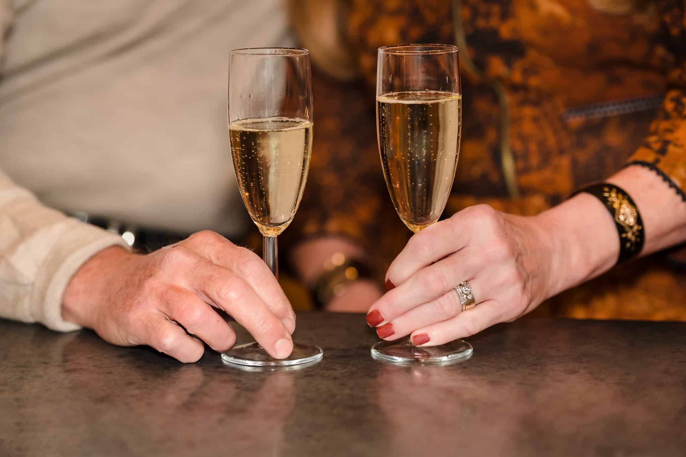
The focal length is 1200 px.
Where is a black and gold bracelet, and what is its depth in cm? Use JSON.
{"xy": [621, 217], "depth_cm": 86.3}
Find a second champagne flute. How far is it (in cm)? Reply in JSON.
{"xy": [271, 158], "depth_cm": 72.0}
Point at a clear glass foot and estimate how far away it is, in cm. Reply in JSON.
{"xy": [421, 352], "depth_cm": 75.2}
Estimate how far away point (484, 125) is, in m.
1.05
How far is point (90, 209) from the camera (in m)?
1.15
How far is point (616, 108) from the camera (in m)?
1.00
